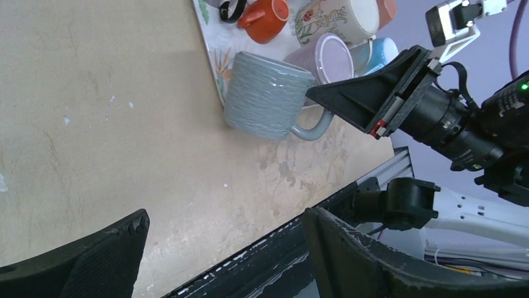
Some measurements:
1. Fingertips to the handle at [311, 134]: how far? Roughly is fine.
24 centimetres from the fingertips.
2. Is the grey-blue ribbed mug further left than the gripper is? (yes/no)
no
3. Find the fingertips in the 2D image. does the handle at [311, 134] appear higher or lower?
In the 2D image, the handle at [311, 134] appears higher than the fingertips.
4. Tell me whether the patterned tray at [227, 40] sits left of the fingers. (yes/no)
yes
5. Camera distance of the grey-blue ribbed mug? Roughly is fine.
About 33 centimetres.
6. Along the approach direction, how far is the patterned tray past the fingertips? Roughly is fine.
Looks like 35 centimetres.
